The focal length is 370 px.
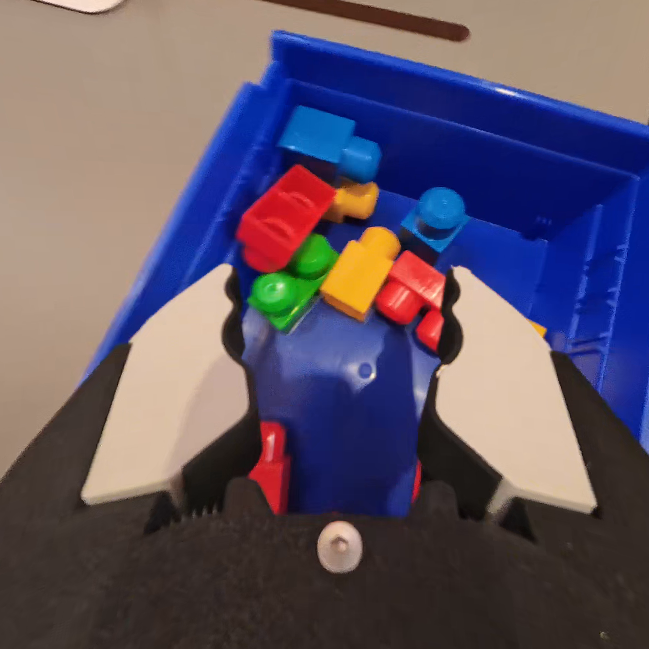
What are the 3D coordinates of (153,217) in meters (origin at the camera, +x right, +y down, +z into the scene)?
(-0.130, -0.084, 0.282)

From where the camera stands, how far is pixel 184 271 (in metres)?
0.185

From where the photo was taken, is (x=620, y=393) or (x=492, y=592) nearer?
(x=492, y=592)

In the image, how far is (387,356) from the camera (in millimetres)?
247

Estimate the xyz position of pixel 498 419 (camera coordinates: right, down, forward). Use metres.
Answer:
(0.034, 0.018, 0.072)

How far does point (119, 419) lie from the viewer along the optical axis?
0.074m

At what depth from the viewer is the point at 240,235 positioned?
198 millimetres

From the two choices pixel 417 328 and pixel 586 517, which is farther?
pixel 417 328

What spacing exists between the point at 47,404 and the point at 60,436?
0.781 ft

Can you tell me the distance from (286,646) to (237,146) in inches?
7.71

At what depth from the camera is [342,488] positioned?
0.236 m

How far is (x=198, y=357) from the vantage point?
0.087 metres

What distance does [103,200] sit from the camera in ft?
0.946

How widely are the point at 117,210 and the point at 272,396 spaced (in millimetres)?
188

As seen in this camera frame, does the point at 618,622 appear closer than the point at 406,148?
Yes

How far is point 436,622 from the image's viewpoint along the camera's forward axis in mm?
45

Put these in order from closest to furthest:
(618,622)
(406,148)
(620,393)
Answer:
(618,622) < (620,393) < (406,148)

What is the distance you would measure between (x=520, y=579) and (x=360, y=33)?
0.381 meters

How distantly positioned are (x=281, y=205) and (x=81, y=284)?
17.1 centimetres

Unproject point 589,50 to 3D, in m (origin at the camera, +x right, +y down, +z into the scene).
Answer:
(0.222, -0.230, 0.277)

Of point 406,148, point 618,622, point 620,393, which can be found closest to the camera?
point 618,622

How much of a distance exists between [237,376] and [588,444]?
70mm

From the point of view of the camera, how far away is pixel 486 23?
11.40 inches
